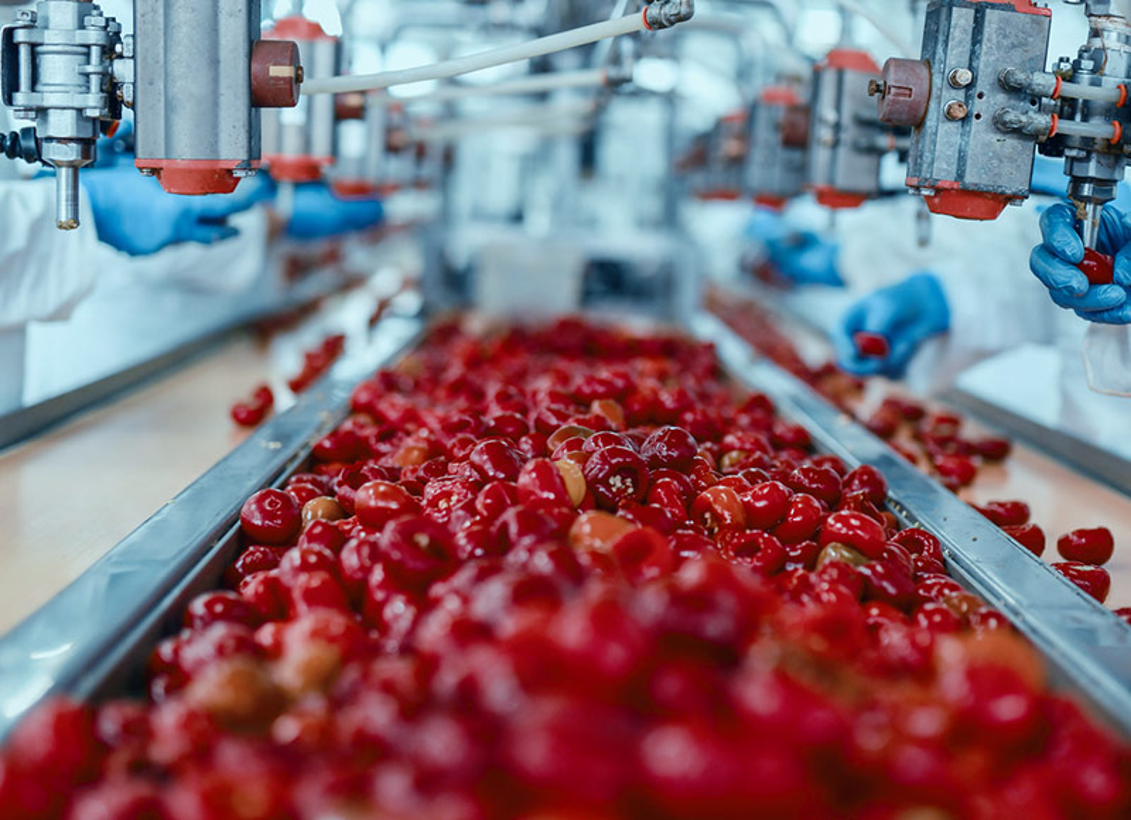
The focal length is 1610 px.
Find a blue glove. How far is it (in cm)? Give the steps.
Location: (159, 209)
Edge pixels: (91, 204), (260, 200)
Apparent span = √((260 - 91)² + (204 - 200)²) = 169 px
Real span ≈ 15.9 cm
Depth = focal length · real span / apparent span = 1610 · 15.9 / 169 = 151.5 cm
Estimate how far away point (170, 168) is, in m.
1.14
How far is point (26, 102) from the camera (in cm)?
113.0
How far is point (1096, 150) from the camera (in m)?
1.16
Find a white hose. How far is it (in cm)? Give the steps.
Location: (478, 60)
Edge pixels: (306, 94), (645, 26)
Apparent span = √((645 - 306)² + (94 - 26)²) = 346 px
Real span ≈ 25.4 cm
Depth = focal length · real span / apparent span = 1610 · 25.4 / 346 = 118.2 cm
